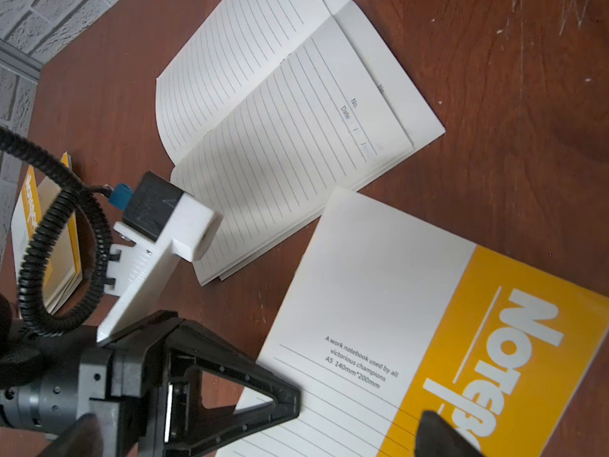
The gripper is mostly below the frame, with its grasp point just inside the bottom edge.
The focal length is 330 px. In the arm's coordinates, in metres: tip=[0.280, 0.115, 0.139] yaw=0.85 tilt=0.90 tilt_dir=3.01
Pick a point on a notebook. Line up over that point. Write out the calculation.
Notebook: at (291, 107)
Spot straight below the gripper: (385, 385)
Offset right in the picture ≈ -0.060 m
Offset up in the picture ≈ 0.195 m
Picture right, in the arm's axes = (cos(yaw), sin(yaw)) = (cos(0.85), sin(0.85)) = (0.660, 0.751)
Picture up, in the arm's axes = (-sin(yaw), cos(yaw)) = (-0.751, 0.660)
Move = offset right × picture right + offset up × picture up = -0.060 × (0.660, 0.751) + 0.195 × (-0.751, 0.660) = (-0.186, 0.084) m
Goal = tip + move = (0.280, 0.115) + (-0.186, 0.084) = (0.094, 0.199) m
Distance to move = √((-0.186)² + 0.084²) = 0.204 m
Already lined up (within 0.02 m)? 0.204 ≥ 0.02, so no
